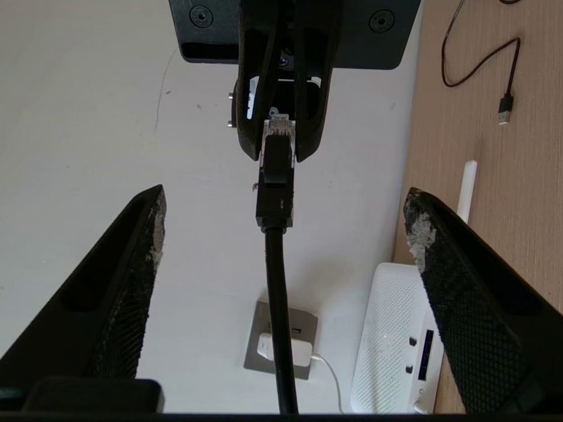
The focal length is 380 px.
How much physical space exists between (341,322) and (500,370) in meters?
0.514

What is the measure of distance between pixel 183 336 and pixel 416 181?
40.1 centimetres

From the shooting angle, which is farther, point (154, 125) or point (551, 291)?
point (154, 125)

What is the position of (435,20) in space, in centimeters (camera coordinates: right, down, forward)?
(25.0, -31.3, 64.4)

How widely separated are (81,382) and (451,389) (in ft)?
1.534

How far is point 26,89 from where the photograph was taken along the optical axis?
49.4 centimetres

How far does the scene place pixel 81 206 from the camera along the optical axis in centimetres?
48.4

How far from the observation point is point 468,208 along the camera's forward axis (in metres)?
0.436

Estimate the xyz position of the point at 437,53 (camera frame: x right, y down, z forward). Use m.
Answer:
(0.242, -0.248, 0.616)

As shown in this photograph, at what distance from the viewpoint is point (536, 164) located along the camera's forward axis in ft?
1.281

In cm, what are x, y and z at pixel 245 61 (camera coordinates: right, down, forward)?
(-1.4, -5.7, 14.5)

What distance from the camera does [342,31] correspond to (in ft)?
0.570

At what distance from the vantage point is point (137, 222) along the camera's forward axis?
72 mm

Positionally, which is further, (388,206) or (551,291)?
(388,206)

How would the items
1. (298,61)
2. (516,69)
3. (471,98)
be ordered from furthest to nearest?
(471,98) > (516,69) > (298,61)

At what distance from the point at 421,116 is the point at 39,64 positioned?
1.862ft

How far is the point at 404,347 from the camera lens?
0.453 meters

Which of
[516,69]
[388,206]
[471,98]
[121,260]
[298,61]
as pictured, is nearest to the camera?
[121,260]

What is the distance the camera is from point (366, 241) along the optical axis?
1.917ft

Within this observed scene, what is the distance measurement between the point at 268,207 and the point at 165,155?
17.82 inches

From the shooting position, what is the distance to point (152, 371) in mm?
469

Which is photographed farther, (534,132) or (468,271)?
(534,132)
